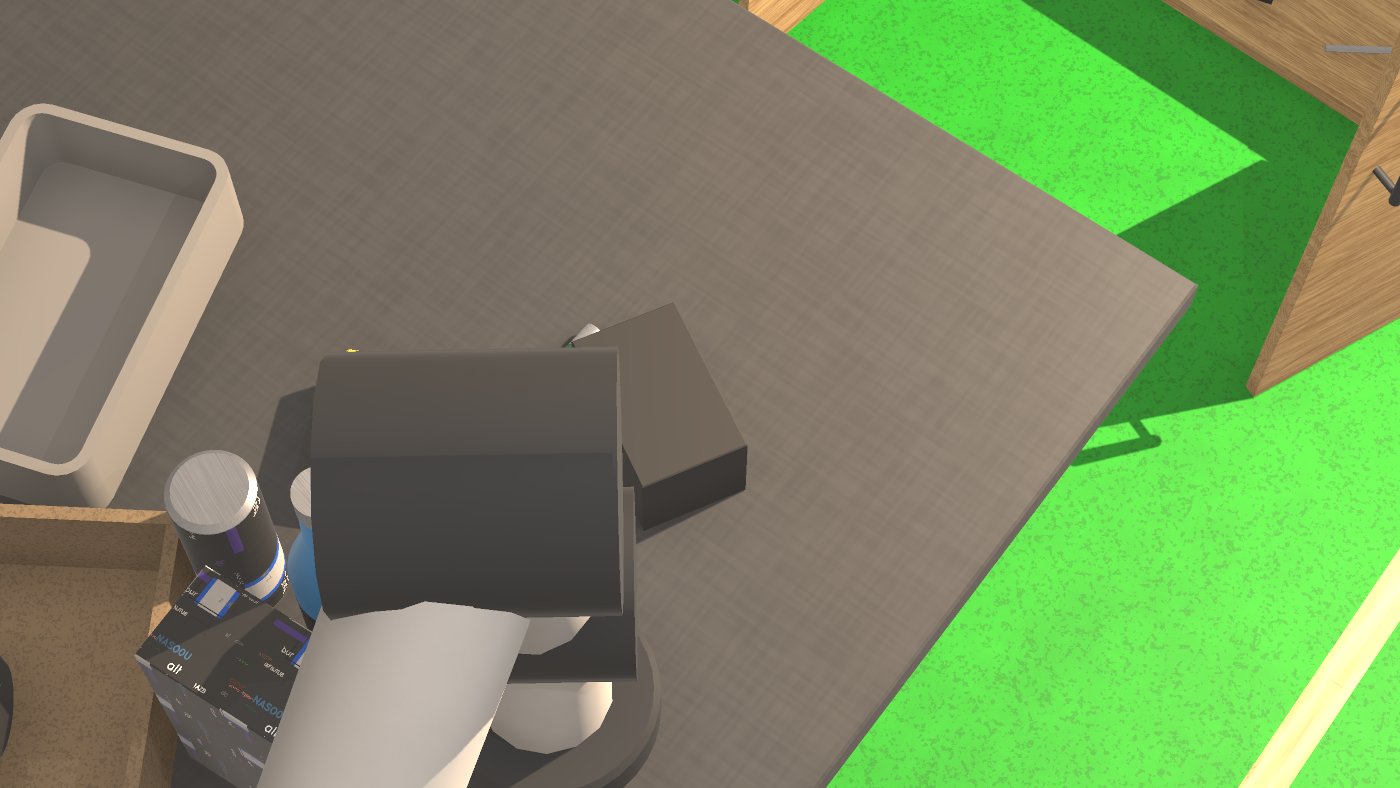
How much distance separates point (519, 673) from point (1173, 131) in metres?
1.50

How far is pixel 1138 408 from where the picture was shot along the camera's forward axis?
2437 mm

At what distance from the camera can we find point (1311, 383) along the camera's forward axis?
96.46 inches

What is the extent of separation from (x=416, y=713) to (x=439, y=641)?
31 millimetres

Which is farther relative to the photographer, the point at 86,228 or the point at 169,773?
the point at 86,228

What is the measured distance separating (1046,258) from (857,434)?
183 millimetres

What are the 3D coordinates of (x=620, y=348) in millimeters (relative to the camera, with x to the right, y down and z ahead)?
(-49, -28, 1512)

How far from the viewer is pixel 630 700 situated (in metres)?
1.44

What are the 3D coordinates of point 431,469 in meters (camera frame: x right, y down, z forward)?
(-0.097, 0.027, 0.888)

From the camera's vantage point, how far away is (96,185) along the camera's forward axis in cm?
163.7

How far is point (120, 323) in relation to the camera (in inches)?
62.55

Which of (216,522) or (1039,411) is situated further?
(1039,411)

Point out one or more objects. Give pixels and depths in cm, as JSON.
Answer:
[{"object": "bin", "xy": [97, 292], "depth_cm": 159.9}]

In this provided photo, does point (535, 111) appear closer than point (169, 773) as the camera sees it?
No

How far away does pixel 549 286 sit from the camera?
1606 millimetres

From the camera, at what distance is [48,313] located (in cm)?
159.2

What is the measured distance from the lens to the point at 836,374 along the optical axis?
1577 mm

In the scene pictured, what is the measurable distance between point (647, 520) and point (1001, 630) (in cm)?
88.6
